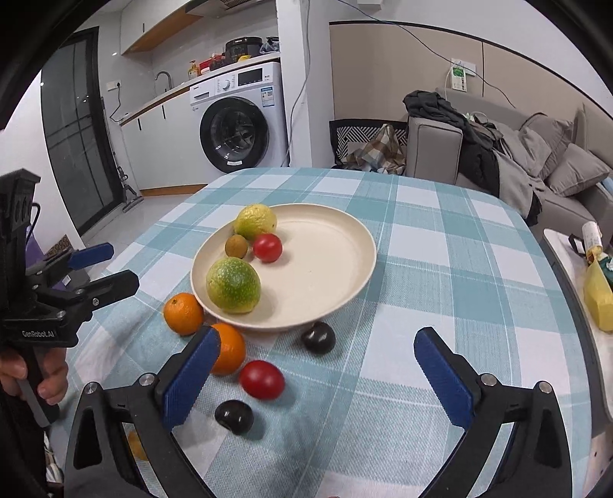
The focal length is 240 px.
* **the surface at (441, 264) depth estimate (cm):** 24.8
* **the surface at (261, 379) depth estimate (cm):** 13.9
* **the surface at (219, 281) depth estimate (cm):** 18.1
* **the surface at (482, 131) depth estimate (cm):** 73.2
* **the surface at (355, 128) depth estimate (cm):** 139.9
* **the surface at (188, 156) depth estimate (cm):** 139.8
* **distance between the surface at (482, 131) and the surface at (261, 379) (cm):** 118.8
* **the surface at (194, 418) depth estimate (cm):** 13.5
